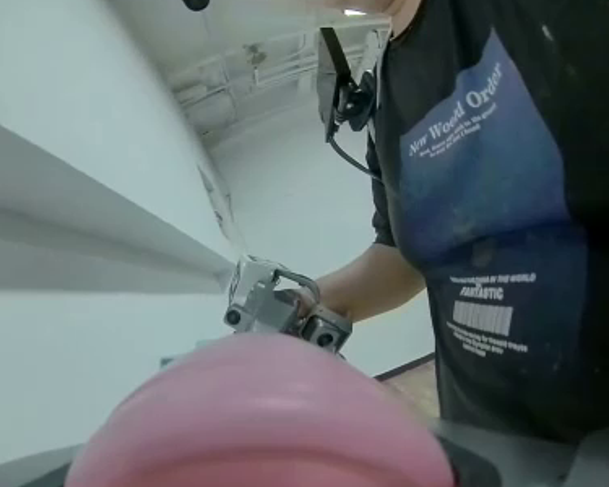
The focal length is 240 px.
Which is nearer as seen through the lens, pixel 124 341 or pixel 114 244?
pixel 124 341

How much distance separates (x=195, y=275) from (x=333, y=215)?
65.79 inches

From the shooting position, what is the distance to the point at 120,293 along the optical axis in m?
0.526

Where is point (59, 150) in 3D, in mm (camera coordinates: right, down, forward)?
(-362, -172, 266)

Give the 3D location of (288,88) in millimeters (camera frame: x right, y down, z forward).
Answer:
(-115, -1699, 2589)

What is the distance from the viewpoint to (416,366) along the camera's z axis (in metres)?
2.439

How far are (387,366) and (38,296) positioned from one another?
111.68 inches

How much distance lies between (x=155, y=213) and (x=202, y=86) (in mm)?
1942

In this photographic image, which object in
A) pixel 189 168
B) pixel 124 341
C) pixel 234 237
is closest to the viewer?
pixel 124 341

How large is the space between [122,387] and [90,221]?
1.297 feet

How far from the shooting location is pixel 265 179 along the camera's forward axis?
8.516ft

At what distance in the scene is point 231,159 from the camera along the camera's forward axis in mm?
2613

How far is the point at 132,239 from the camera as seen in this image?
2.075 ft

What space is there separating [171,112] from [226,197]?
114.1 cm

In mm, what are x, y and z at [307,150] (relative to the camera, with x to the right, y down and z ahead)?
(54, -1011, 2705)

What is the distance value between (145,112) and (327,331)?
3.546 feet

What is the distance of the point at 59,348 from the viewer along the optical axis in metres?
0.265

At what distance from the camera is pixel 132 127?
2.089 ft

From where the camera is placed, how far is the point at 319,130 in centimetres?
276.9

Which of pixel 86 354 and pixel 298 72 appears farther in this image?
pixel 298 72

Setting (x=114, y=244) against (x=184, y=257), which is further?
(x=184, y=257)

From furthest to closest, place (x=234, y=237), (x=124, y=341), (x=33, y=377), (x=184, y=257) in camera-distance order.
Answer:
(x=234, y=237) > (x=184, y=257) > (x=124, y=341) > (x=33, y=377)

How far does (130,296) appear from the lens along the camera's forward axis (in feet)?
1.853
